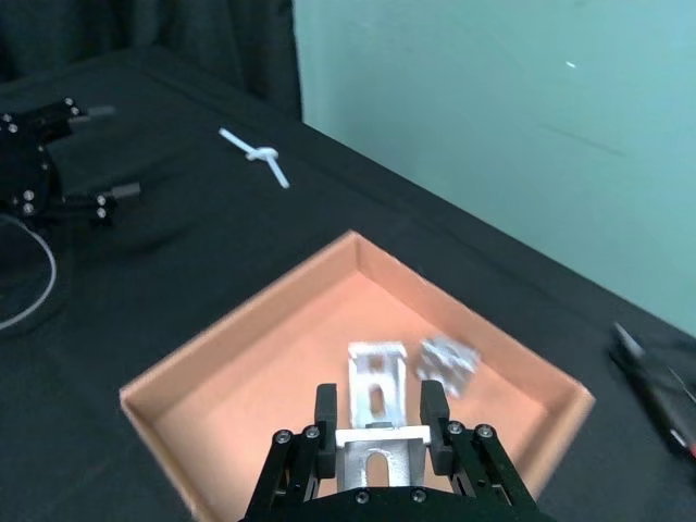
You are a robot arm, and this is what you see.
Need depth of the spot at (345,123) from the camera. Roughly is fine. 93 centimetres
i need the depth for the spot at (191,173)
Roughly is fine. 47 centimetres
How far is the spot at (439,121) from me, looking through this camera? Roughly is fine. 75 centimetres
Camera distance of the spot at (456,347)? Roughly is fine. 31 centimetres
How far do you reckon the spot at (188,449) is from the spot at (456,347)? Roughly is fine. 19 centimetres
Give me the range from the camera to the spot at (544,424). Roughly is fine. 28 centimetres
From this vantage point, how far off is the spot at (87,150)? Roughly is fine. 50 centimetres
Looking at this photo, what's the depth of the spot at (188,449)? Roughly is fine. 27 centimetres
